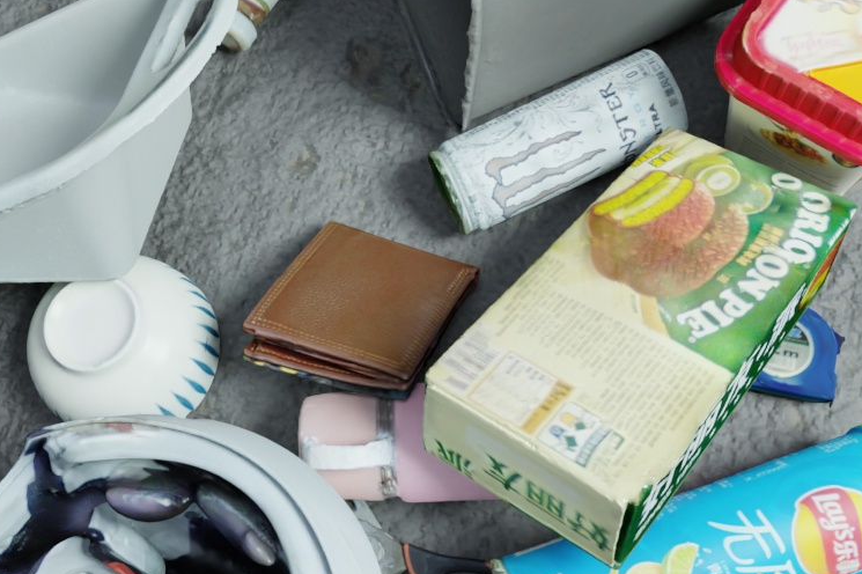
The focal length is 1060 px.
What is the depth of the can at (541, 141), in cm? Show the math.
Endpoints: (444, 195), (678, 86)
True size ≈ 15.5 cm
Apparent size = √((678 − 444)² + (195 − 86)²) = 258 px
Distance from the camera = focal length × true size ÷ apparent size = 1060 × 15.5 ÷ 258 = 63.7 cm
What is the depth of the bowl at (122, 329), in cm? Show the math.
Endpoints: (26, 340), (220, 340)
True size ≈ 11.7 cm
Apparent size = 220 − 26 = 194 px
Distance from the camera = focal length × true size ÷ apparent size = 1060 × 11.7 ÷ 194 = 63.9 cm
